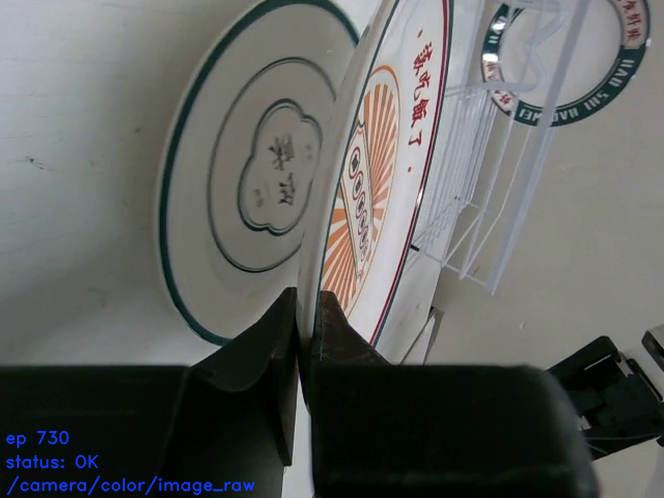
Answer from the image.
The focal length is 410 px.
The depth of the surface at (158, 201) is 6.4 inches.
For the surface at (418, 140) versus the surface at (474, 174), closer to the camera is the surface at (418, 140).
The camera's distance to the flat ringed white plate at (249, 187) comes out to 8.3 inches.
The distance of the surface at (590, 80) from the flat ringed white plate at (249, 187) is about 18.4 inches.
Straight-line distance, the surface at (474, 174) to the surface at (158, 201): 26.7 inches.
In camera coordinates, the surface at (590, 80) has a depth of 18.5 inches.
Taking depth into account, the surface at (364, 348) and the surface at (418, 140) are 6.1 inches apart.
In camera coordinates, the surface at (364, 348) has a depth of 3.5 inches.
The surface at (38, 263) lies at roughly 5.1 inches from the camera.
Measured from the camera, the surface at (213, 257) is 8.0 inches away.
